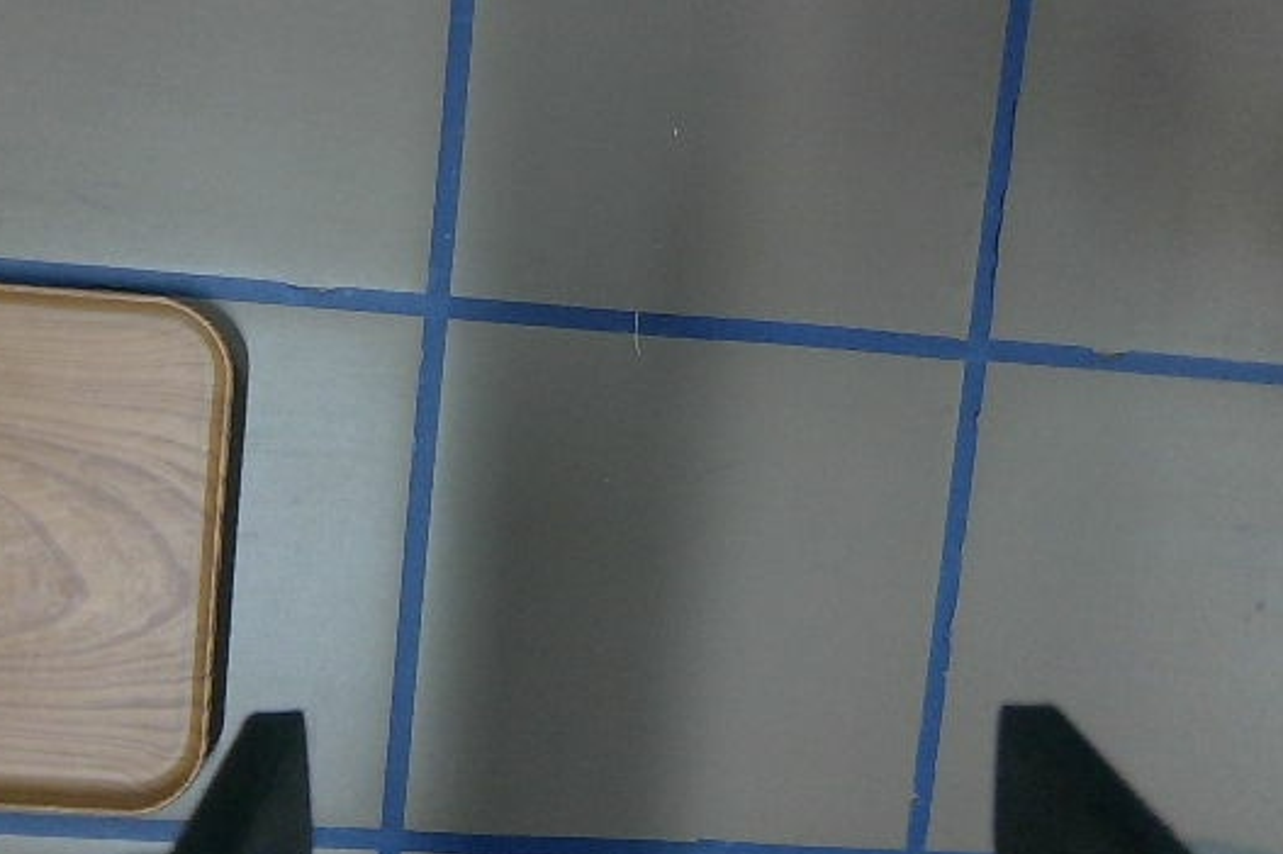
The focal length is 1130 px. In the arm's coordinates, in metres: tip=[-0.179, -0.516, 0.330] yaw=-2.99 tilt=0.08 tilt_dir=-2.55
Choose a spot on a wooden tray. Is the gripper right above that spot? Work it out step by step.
Wooden tray: at (1, 458)
Spot straight below the gripper: (529, 408)
Offset right in the picture ~ -0.224 m
Offset up in the picture ~ -0.015 m
Picture right, in the arm's axes = (cos(yaw), sin(yaw)) = (cos(-2.99), sin(-2.99)) = (-0.989, -0.151)
Picture up, in the arm's axes = (-sin(yaw), cos(yaw)) = (0.151, -0.989)
Move = offset right * picture right + offset up * picture up = -0.224 * (-0.989, -0.151) + (-0.015) * (0.151, -0.989) = (0.219, 0.049) m
New position = tip + move = (-0.179, -0.516) + (0.219, 0.049) = (0.040, -0.467) m
Distance to move = sqrt(0.219**2 + 0.049**2) = 0.224 m
Lined up (within 0.02 m)? 0.224 >= 0.02, so no
